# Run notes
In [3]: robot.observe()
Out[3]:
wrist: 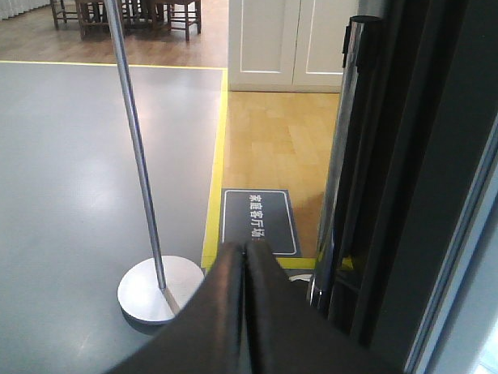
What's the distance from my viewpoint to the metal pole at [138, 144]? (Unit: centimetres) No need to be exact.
99 cm
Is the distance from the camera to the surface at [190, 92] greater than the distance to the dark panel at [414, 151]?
Yes
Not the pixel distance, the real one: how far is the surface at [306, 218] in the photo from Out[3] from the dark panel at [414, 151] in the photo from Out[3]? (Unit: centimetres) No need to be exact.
135 cm
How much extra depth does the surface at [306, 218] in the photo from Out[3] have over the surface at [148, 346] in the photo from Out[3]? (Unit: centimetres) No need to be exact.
158 cm
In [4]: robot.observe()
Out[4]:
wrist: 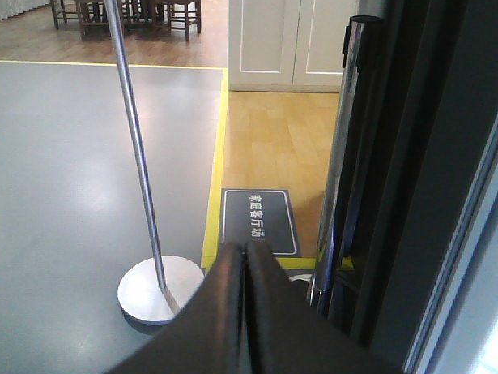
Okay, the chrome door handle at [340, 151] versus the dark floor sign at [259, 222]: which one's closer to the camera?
The chrome door handle
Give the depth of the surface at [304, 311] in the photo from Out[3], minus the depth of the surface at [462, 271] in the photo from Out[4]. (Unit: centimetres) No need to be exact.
-22 cm
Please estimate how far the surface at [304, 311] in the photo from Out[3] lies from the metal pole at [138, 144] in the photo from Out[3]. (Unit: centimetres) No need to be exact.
96 cm
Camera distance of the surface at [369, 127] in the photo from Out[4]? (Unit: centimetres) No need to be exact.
105 cm
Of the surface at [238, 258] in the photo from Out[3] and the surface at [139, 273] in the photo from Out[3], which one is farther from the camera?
The surface at [139, 273] in the photo from Out[3]
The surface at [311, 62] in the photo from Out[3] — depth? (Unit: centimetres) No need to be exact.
287 cm
